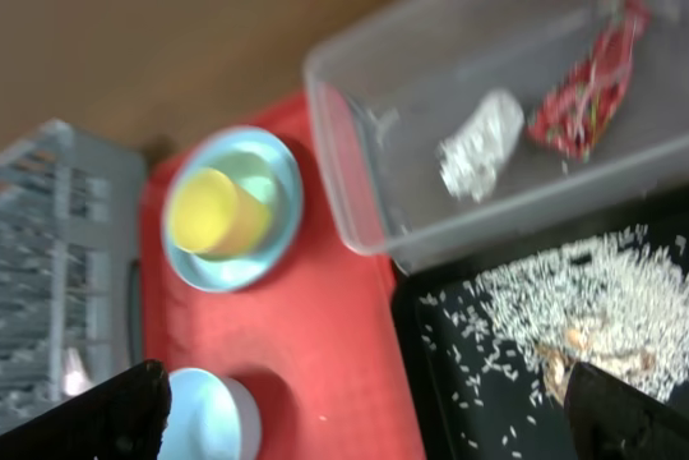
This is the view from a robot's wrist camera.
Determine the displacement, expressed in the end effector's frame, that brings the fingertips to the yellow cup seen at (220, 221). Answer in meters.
0.129 m left, then 0.072 m down, then 0.254 m forward
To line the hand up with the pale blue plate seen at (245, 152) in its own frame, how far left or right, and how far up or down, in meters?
0.140 m left, then 0.045 m down
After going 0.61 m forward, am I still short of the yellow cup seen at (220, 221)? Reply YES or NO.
NO
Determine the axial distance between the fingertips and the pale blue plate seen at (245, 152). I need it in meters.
0.387 m
